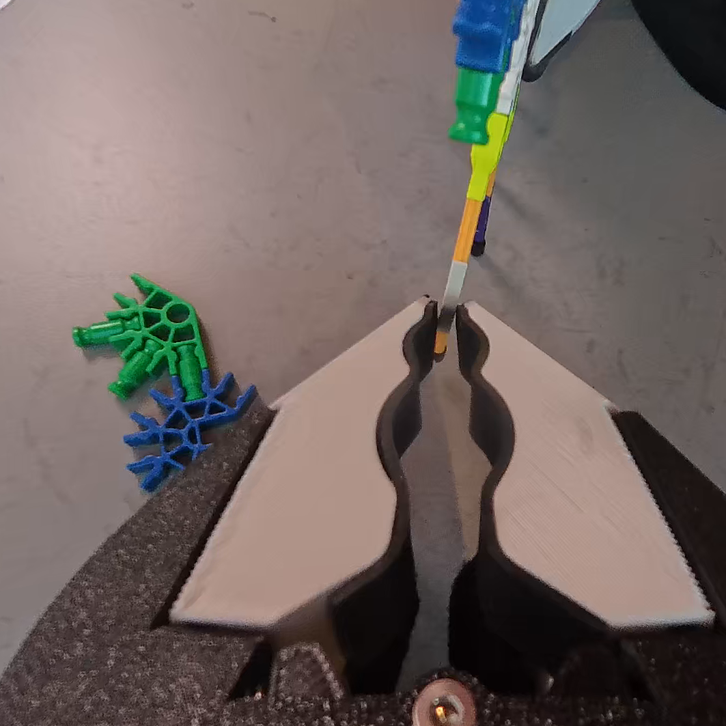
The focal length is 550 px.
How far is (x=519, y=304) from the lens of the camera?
18.7 centimetres

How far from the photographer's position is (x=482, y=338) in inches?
4.58

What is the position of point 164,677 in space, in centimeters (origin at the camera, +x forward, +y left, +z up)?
(6.3, 2.0, -3.3)

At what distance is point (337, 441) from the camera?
92 mm

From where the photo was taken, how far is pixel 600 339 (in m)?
0.18

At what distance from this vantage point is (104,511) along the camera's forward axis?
0.16 m

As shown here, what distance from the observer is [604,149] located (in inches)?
8.61

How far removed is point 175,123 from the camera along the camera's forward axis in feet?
0.69

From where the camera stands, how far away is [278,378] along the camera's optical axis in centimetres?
17.4

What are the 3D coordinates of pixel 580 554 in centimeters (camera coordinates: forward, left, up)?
(6.8, -2.9, -2.5)

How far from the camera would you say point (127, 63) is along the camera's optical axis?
0.22m

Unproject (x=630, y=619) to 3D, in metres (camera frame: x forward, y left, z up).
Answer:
(0.060, -0.032, -0.030)
